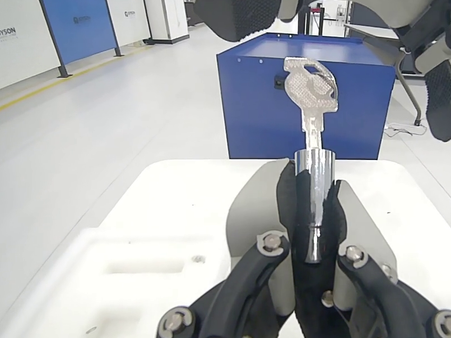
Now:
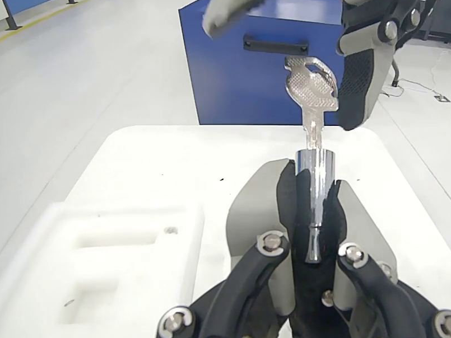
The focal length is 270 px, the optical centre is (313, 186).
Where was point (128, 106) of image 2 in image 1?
[162, 146]
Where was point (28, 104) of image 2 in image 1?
[72, 143]
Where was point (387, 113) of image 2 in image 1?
[411, 150]
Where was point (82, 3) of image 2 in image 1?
[127, 56]
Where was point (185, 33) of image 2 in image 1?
[221, 76]
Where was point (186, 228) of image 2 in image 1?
[213, 256]
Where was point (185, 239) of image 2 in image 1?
[212, 268]
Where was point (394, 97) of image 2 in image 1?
[417, 135]
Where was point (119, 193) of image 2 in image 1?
[150, 222]
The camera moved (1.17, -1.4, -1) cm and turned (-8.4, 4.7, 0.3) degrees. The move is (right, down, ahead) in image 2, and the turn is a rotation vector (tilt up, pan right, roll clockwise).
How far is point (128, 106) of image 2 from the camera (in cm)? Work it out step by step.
Match in image 1: (162, 146)
Lens distortion: too large to triangulate
Depth: about 178.1 cm
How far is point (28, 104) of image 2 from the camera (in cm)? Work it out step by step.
Match in image 1: (72, 143)
Lens distortion: too large to triangulate
Depth: about 168.4 cm
